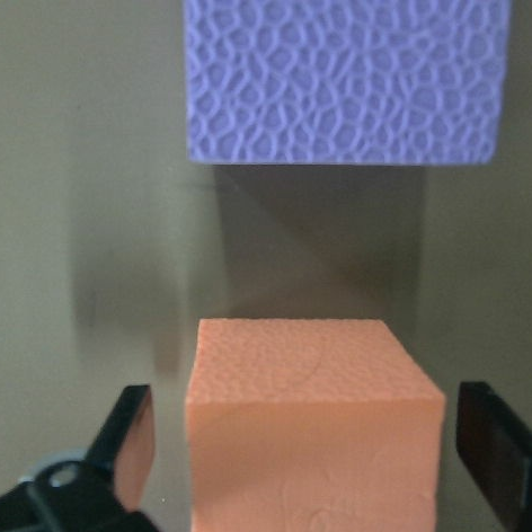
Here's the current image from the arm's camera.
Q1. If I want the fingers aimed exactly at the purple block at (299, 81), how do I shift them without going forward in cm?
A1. 0.5 cm to the left; 8.4 cm up

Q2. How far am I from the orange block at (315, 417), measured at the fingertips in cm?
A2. 4.3 cm

